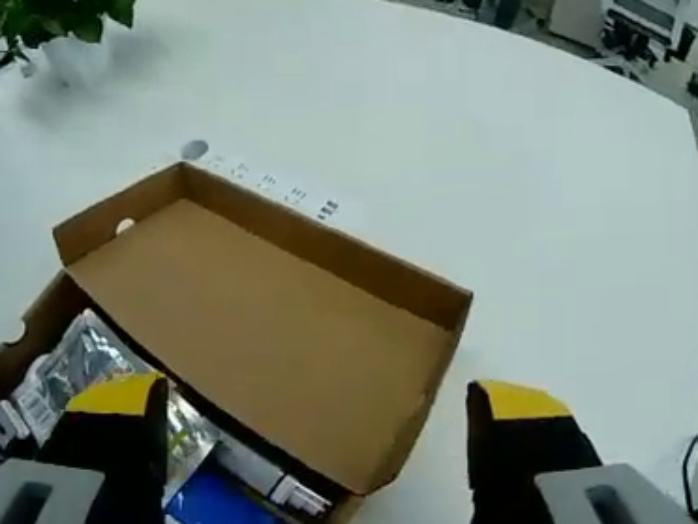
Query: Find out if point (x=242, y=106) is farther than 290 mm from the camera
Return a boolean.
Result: true
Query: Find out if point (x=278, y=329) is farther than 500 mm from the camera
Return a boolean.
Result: false
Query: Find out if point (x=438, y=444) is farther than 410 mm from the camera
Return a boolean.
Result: false
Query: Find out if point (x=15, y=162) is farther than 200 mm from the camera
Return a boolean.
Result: true
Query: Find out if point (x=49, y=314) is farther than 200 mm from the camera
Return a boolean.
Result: true
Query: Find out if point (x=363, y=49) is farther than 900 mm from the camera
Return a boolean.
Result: false
